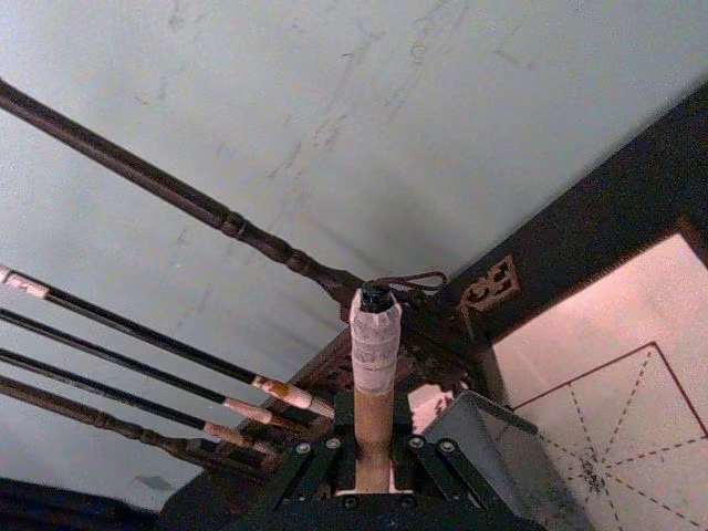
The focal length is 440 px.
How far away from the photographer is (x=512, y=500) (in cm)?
18.0

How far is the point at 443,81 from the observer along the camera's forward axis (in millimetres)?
285

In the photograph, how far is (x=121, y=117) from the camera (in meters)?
0.312

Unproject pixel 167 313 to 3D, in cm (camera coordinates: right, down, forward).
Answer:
(-19.6, 5.1, 46.3)

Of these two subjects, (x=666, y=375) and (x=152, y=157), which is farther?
(x=152, y=157)

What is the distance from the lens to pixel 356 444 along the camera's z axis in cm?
15.3

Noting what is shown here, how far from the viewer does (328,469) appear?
136 mm

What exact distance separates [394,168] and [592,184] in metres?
0.143

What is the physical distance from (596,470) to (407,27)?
26.8cm

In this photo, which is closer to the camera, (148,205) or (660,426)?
(660,426)

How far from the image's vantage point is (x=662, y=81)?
27.8cm

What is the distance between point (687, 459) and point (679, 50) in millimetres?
238

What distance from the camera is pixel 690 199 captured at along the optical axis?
0.244 meters

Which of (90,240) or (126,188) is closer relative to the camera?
(126,188)

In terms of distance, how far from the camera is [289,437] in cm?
36.9

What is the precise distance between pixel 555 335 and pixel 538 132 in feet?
0.467

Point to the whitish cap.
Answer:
(374, 331)

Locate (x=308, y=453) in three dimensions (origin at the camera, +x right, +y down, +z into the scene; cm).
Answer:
(-1.4, 6.1, 14.2)
